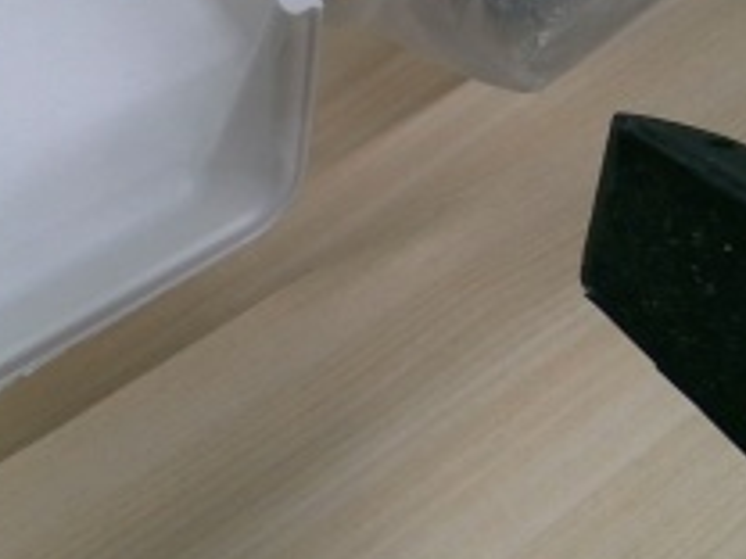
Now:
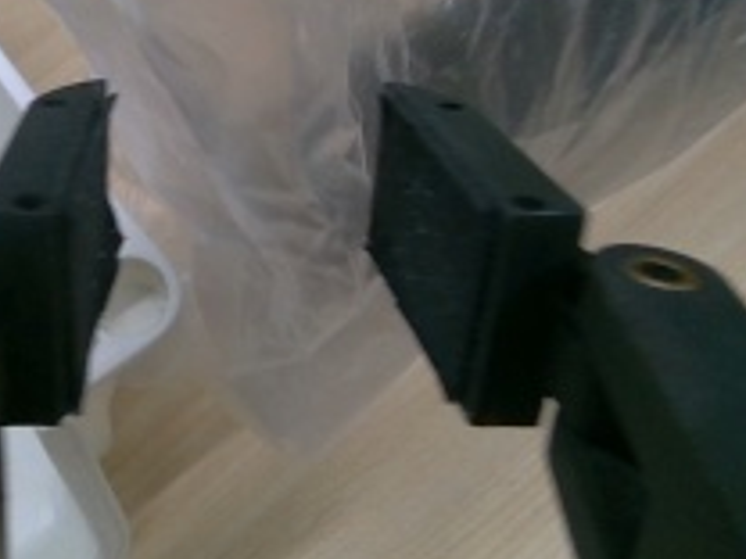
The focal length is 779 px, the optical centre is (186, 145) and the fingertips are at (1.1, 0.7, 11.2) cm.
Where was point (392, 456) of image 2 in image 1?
[511, 167]
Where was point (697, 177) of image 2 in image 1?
out of view
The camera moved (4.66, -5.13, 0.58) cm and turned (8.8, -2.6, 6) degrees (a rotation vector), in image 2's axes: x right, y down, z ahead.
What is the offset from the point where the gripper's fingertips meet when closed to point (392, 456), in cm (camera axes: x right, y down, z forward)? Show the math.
In image 1: (511, 167)
Lens distortion: small
Corrected for the turn = (511, 167) rotated by (-8.8, 2.6, -6) degrees = (565, 252)
Parallax in y = 252 - 456 = -204 px
Pixels from centre = 252 - 145 = 107 px
Depth = (focal length * move down - pixels from centre * move ahead) / parallax = (779 * (-5.13) - 107 * 0.58) / (-204) = (-3996.27 - 62.06) / (-204) = -4058.33 / (-204) = 19.9 cm
Right of the camera = (x - centre x) * depth / focal length = (392 - 186) * 19.9 / 779 = 5.3 cm
Down from the camera = (y - centre y) * depth / focal length = (456 - 145) * 19.9 / 779 = 7.9 cm
Offset = (right, down, depth) - fingertips = (5.3, 7.9, 19.9) - (1.1, 0.7, 11.2) = (4.2, 7.2, 8.7) cm
Between the fingers? no
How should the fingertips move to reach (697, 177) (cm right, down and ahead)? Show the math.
In image 1: out of view, so can't triangulate
Estimated depth ≈ 24.0 cm
Right of the camera ≈ 15.9 cm
Down from the camera ≈ 1.0 cm
Offset = (right, down, depth) - fingertips = (15.9, 1.0, 24.0) - (1.1, 0.7, 11.2) = (14.8, 0.3, 12.8) cm
Between the fingers? no
